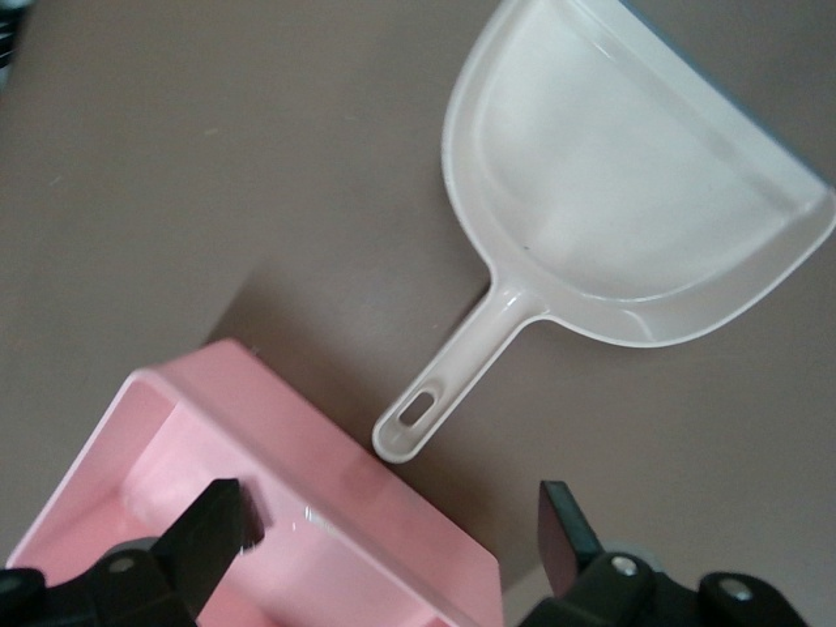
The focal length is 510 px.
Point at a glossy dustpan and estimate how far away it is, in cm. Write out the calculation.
Position in the image: (631, 214)
Edge pixels: (375, 447), (701, 78)
Apparent span = sqrt((701 - 375)**2 + (447 - 78)**2) = 492 px
Real span ~ 29.4 cm
Distance = focal length * real span / apparent span = 510 * 29.4 / 492 = 30.5 cm
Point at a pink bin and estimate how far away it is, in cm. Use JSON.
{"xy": [353, 567], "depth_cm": 45.2}
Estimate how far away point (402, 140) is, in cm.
34.3
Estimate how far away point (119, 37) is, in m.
0.356
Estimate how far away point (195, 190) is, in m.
0.378
